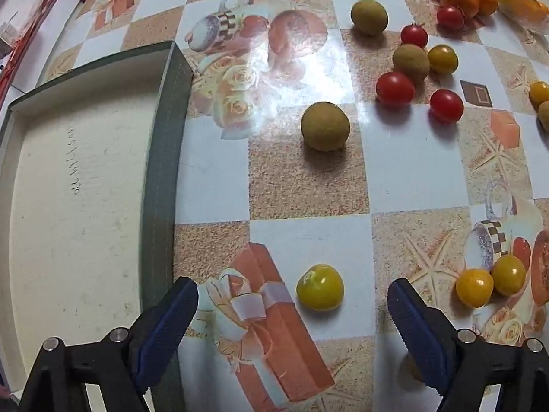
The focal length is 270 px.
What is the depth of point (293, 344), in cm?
13.0
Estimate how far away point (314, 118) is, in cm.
12.6
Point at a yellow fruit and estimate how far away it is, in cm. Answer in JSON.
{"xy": [474, 283], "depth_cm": 11.1}
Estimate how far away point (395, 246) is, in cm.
13.3
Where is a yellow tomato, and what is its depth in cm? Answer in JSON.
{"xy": [321, 287], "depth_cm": 12.0}
